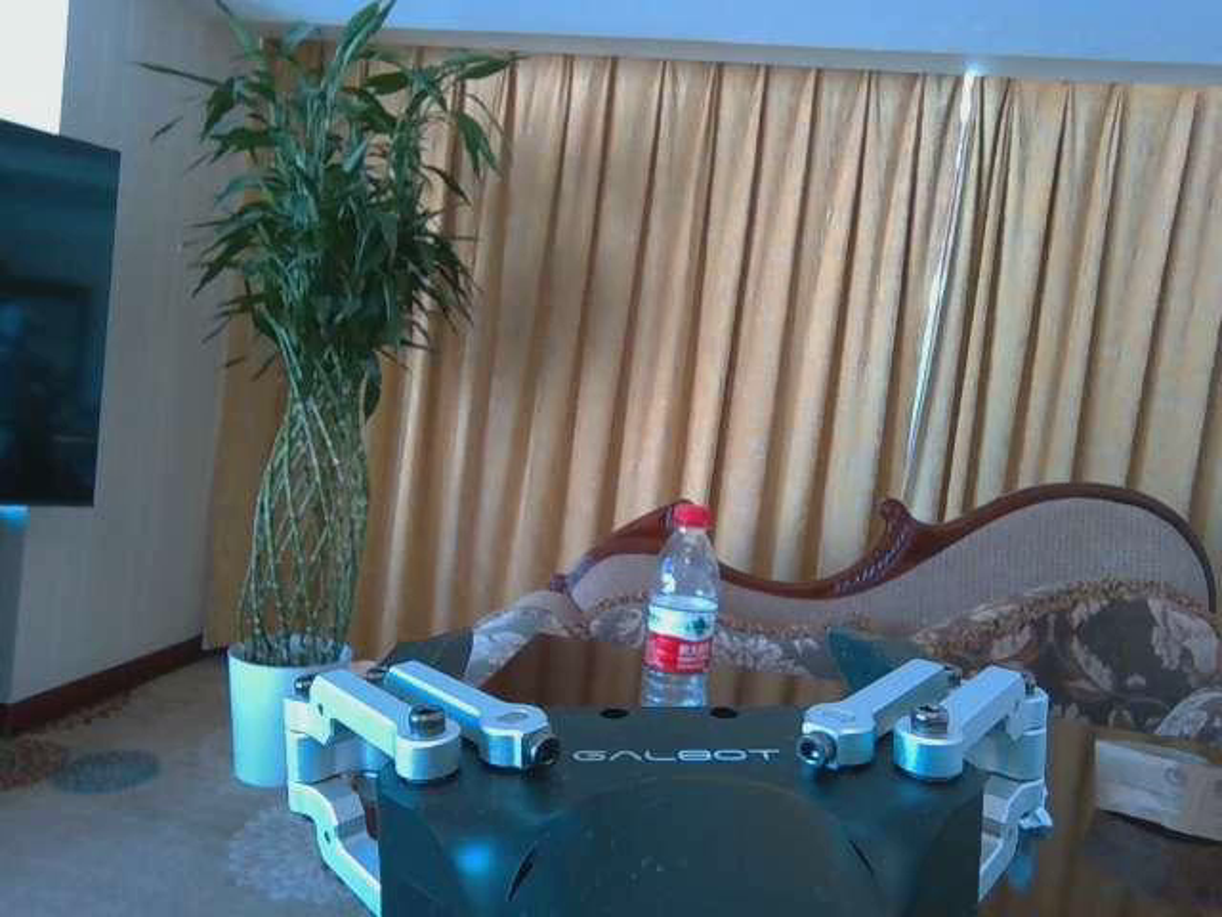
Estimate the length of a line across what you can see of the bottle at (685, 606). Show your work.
Real size ≈ 6.0 cm
Opposite edges: (650, 603), (717, 610)
Apparent size = √((717 - 650)² + (610 - 603)²) = 67 px
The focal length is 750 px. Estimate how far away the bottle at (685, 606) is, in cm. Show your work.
Depth = focal length × real size / apparent size = 750 × 6.0 / 67 = 67.2 cm
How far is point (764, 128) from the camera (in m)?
2.56
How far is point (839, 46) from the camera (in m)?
2.32
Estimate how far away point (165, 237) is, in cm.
247.9
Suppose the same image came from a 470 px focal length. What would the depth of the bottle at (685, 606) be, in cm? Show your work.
Depth = focal length × real size / apparent size = 470 × 6.0 / 67 = 42.1 cm
